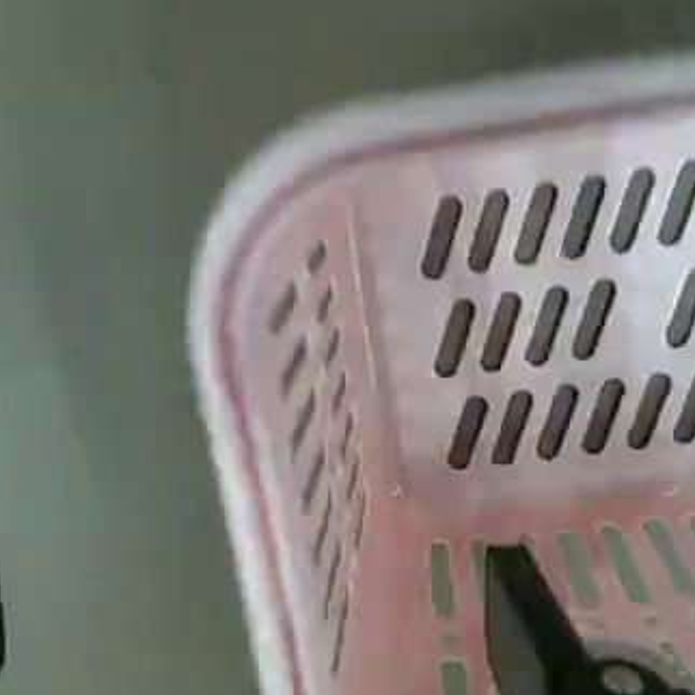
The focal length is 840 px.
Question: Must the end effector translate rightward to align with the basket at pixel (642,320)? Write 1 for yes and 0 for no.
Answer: 1

